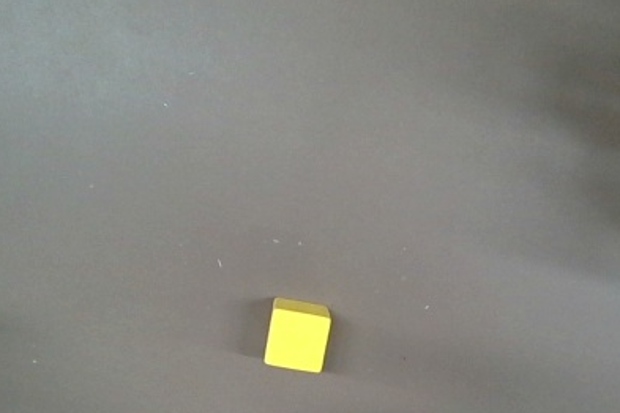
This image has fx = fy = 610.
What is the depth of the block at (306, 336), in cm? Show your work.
Real size: about 5.1 cm
Opposite edges: (269, 330), (328, 340)
Apparent size = sqrt((328 - 269)^2 + (340 - 330)^2) = 60 px
Depth = focal length * real size / apparent size = 610 * 5.1 / 60 = 51.9 cm
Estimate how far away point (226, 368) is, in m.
0.570
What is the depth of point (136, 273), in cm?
54.8
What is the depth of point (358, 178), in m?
0.543
